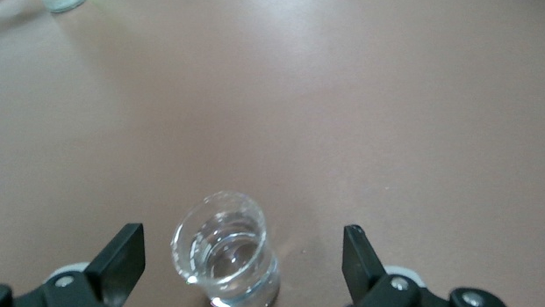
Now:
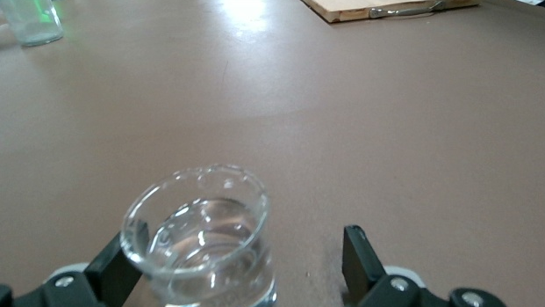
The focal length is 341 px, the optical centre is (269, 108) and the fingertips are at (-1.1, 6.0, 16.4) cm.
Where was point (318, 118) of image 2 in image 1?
[326, 102]
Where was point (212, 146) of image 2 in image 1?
[234, 133]
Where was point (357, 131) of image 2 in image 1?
[360, 117]
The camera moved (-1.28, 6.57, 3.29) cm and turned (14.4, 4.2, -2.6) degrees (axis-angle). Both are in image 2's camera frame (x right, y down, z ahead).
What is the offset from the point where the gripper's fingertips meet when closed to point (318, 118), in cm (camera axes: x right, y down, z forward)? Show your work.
Same point in image 1: (326, 102)
Lens distortion: small
With the camera's turn undone = (326, 102) rotated by (-14.4, -4.2, 2.6) degrees = (300, 191)
Shift in y = 191 - 118 = 73 px
Pixels from centre = 191 - 108 = 83 px
Depth = (focal length * move down - pixels from centre * move ahead) / shift = (341 * 6.57 - 83 * 3.29) / 73 = (2240.37 - 273.07) / 73 = 1967.3 / 73 = 26.9 cm
Right of the camera = (x - centre x) * depth / focal length = (318 - 269) * 26.9 / 341 = 3.9 cm
Down from the camera = (y - centre y) * depth / focal length = (118 - 108) * 26.9 / 341 = 0.8 cm
From the fingertips = (right, down, depth) - fingertips = (3.9, 0.8, 26.9) - (-1.1, 6.0, 16.4) = (5.0, -5.2, 10.5) cm
Between the fingers? no
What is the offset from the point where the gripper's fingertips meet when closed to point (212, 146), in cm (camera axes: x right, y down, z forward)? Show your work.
Same point in image 1: (234, 133)
Lens distortion: small
With the camera's turn undone = (234, 133) rotated by (-14.4, -4.2, 2.6) degrees = (203, 221)
Shift in y = 221 - 146 = 75 px
Pixels from centre = 221 - 108 = 113 px
Depth = (focal length * move down - pixels from centre * move ahead) / shift = (341 * 6.57 - 113 * 3.29) / 75 = (2240.37 - 371.77) / 75 = 1868.6 / 75 = 24.9 cm
Right of the camera = (x - centre x) * depth / focal length = (212 - 269) * 24.9 / 341 = -4.2 cm
Down from the camera = (y - centre y) * depth / focal length = (146 - 108) * 24.9 / 341 = 2.8 cm
From the fingertips = (right, down, depth) - fingertips = (-4.2, 2.8, 24.9) - (-1.1, 6.0, 16.4) = (-3.1, -3.2, 8.5) cm
Between the fingers? no
